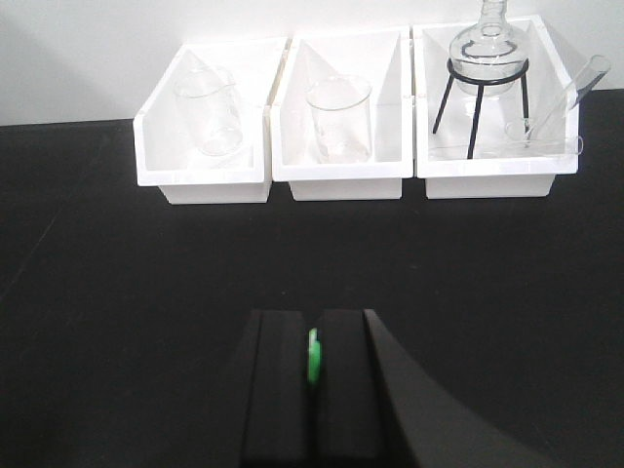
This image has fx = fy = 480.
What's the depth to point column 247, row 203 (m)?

0.598

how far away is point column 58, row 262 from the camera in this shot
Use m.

0.572

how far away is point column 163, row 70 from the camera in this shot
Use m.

0.723

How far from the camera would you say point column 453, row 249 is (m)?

0.504

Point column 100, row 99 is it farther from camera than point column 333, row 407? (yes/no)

Yes

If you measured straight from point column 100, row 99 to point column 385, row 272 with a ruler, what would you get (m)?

0.552

